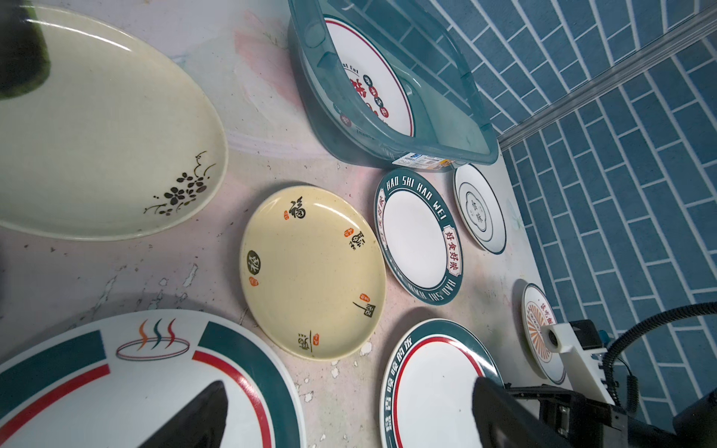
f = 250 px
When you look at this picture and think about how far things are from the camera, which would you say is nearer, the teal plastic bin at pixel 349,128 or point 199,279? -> point 199,279
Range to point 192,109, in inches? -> 8.1
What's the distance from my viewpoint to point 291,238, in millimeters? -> 235
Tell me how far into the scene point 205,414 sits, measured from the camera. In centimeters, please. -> 7.3
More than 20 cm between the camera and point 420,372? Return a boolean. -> true
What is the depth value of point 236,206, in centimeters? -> 21.5
